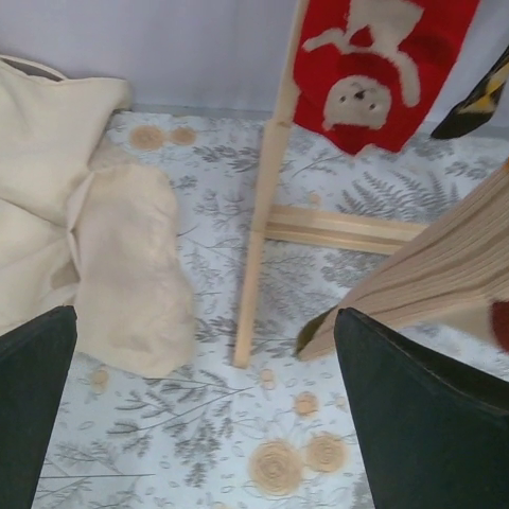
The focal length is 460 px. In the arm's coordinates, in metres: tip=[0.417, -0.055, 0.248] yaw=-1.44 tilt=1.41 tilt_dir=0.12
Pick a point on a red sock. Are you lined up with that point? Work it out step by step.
Red sock: at (376, 58)
Spot straight below the gripper: (198, 440)
Gap right in the image ≈ 0.086 m
Gap up in the image ≈ 0.147 m
Image right, in the arm's axes = (cos(yaw), sin(yaw)) = (cos(-1.44), sin(-1.44)) = (0.130, -0.991)
Image up, in the arm's axes = (-sin(yaw), cos(yaw)) = (0.991, 0.130)
Move = gap right × image right + gap up × image up = 0.086 × (0.130, -0.991) + 0.147 × (0.991, 0.130) = (0.157, -0.066) m
Target = tip + move = (0.417, -0.055) + (0.157, -0.066) = (0.574, -0.121) m
Distance to move = √(0.157² + (-0.066)²) = 0.170 m
Lined up (within 0.02 m)? 0.170 ≥ 0.02, so no
